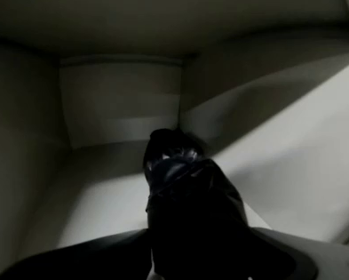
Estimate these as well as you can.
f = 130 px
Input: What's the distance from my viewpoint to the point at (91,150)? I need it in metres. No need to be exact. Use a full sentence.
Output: The point at (91,150) sits 0.31 metres from the camera.
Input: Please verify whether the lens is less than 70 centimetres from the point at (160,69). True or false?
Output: true
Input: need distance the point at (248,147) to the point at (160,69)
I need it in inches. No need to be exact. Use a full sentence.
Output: distance from the point at (248,147) to the point at (160,69) is roughly 11 inches
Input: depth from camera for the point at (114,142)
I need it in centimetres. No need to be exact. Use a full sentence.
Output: The camera sees the point at (114,142) at a depth of 34 centimetres.
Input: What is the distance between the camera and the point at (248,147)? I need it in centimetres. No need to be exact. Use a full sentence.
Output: The camera sees the point at (248,147) at a depth of 15 centimetres.
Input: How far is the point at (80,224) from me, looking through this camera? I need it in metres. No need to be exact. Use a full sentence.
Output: Looking through the camera, the point at (80,224) is about 0.12 metres away.
